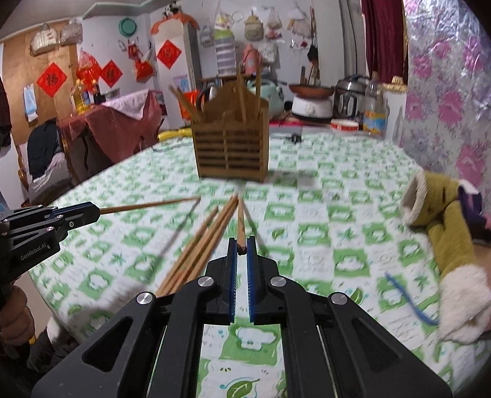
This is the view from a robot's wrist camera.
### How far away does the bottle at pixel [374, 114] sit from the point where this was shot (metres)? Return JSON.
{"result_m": 0.614}

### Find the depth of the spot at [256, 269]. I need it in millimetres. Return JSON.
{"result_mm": 88}

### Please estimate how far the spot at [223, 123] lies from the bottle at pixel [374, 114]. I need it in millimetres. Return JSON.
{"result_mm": 663}

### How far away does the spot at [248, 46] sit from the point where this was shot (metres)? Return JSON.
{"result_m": 1.721}

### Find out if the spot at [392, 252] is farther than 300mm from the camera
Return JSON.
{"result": false}

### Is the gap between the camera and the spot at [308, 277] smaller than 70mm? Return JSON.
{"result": false}

